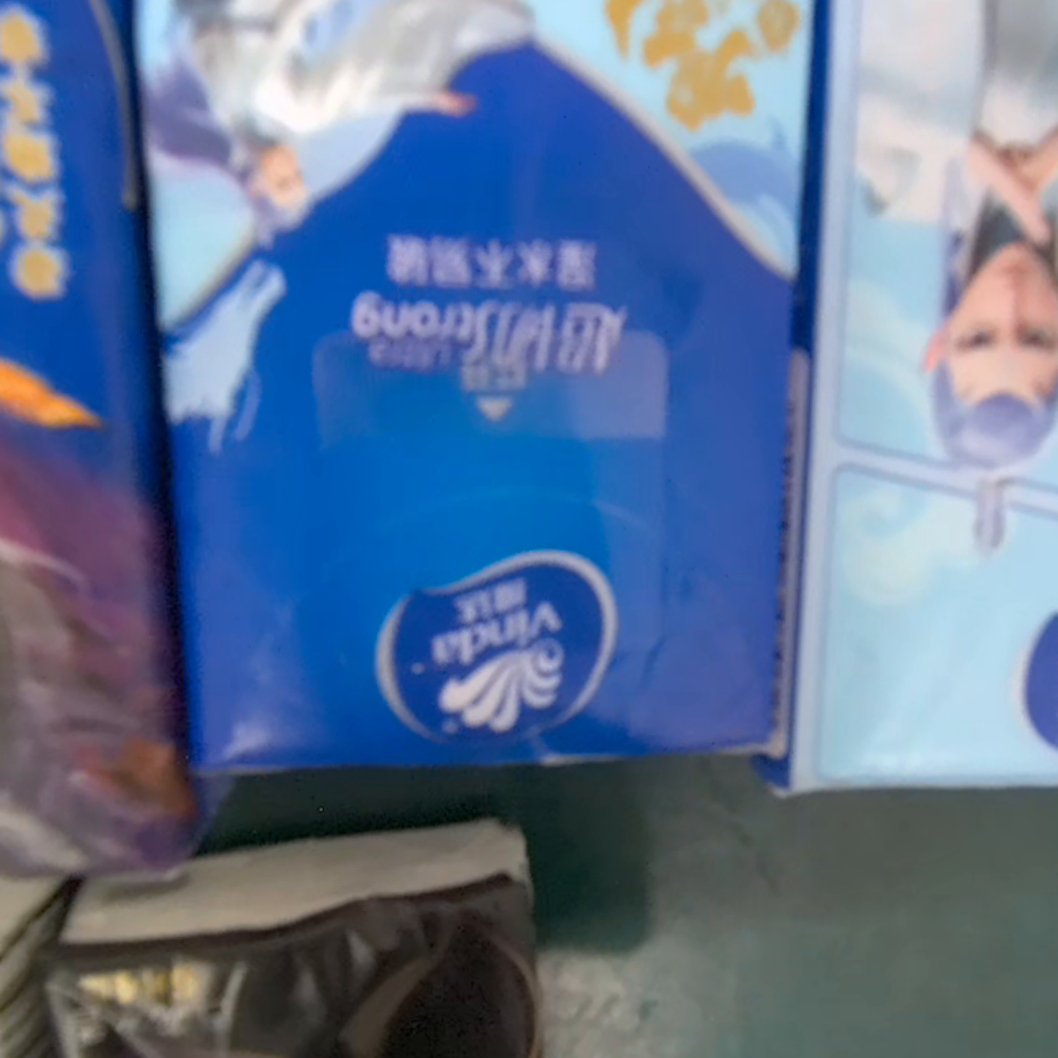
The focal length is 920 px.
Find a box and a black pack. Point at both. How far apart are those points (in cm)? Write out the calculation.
Box: at (478, 61), depth: about 6.8 cm
Black pack: at (296, 981), depth: about 8.7 cm
Gap in the image plane: about 7.2 cm
Depth gap = 8.7 - 6.8 = 1.9 cm
Total distance = sqrt(gap in the image plane^2 + depth gap^2) = sqrt(7.2^2 + 1.9^2) = 7.4 cm
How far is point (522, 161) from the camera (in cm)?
7.0
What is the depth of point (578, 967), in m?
0.113
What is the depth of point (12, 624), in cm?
7.2
